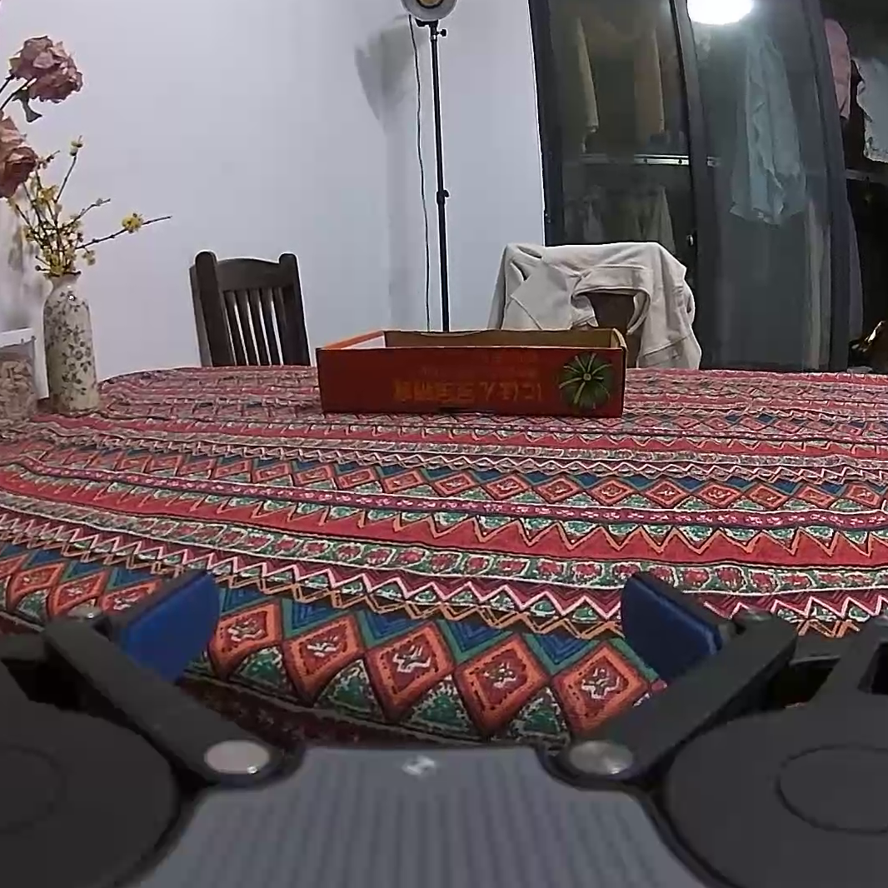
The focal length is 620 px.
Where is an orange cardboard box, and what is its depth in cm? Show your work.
Pixel: (496, 371)
Edges: (318, 373), (623, 373)
Size in pixels = 623 - 318 = 305 px
True size ≈ 31.9 cm
Depth = focal length · true size / size in pixels = 620 · 31.9 / 305 = 64.8 cm
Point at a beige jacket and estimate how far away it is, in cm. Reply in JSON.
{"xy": [543, 285], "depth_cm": 153.1}
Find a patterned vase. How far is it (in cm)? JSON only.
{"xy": [67, 322], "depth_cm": 72.6}
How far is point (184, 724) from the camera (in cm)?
6.0
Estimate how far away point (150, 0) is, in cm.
92.6
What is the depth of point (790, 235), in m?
2.22
